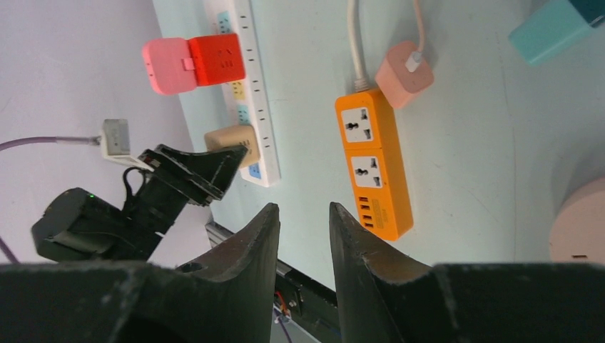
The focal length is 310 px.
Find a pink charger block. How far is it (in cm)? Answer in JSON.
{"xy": [167, 53], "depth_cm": 36.8}
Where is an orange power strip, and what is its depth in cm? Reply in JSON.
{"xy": [364, 110], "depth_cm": 29.7}
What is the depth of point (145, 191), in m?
0.372
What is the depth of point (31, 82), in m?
0.594
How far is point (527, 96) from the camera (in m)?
0.221
